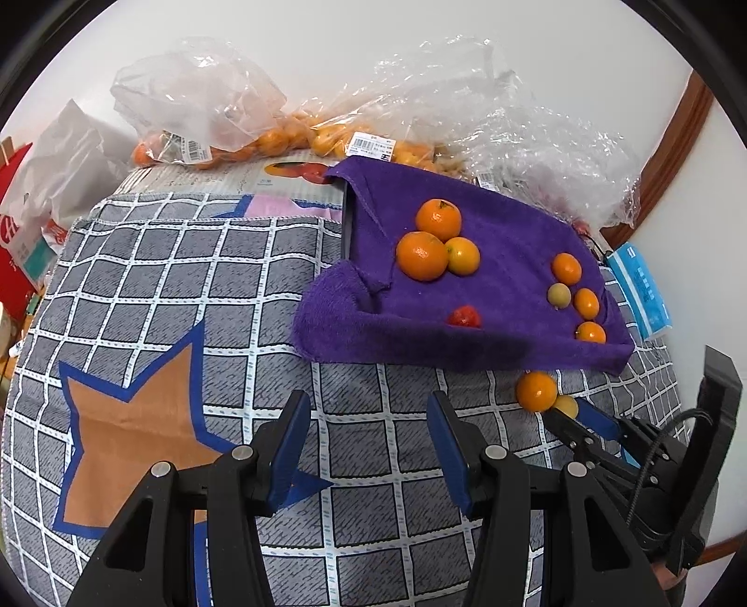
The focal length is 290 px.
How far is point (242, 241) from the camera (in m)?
0.211
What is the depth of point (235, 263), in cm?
19.7
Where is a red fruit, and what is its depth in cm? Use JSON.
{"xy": [462, 317], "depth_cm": 19.3}
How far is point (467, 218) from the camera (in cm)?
29.8
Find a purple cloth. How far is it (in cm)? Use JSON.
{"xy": [362, 313], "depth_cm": 15.6}
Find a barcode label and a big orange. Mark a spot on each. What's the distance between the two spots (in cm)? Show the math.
Barcode label: pixel (364, 144), depth ≈ 29.9 cm
Big orange: pixel (421, 253), depth ≈ 20.6 cm
Gap in the image plane ≈ 17.1 cm
Depth gap = 29.9 - 20.6 = 9.3 cm
Distance = sqrt(gap in the image plane^2 + depth gap^2) = sqrt(17.1^2 + 9.3^2) = 19.5 cm
